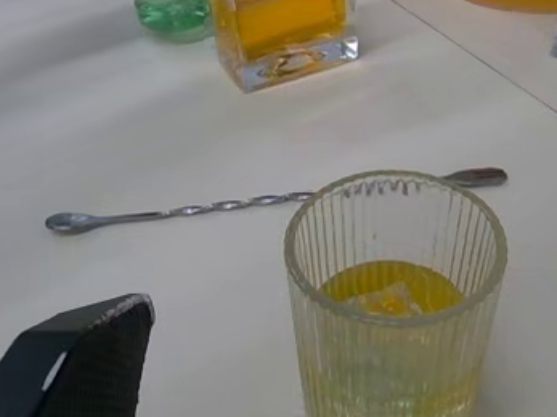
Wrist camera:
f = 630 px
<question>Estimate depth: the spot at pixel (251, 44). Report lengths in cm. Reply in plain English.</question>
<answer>In camera coordinates, the spot at pixel (251, 44) has a depth of 42.3 centimetres.</answer>
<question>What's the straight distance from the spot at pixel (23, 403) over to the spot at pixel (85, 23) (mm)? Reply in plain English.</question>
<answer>The 3D distance between the spot at pixel (23, 403) and the spot at pixel (85, 23) comes to 526 millimetres.</answer>
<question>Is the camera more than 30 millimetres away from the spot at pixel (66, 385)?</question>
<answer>Yes</answer>
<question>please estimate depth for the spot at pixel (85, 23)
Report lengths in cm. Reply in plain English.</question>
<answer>Along the camera's viewing axis, the spot at pixel (85, 23) is 54.2 centimetres out.</answer>
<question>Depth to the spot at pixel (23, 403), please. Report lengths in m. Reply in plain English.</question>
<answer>The camera is separated from the spot at pixel (23, 403) by 0.063 metres.</answer>
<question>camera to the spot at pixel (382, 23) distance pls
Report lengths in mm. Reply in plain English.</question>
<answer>Relative to the camera, the spot at pixel (382, 23) sits at a depth of 502 millimetres.</answer>
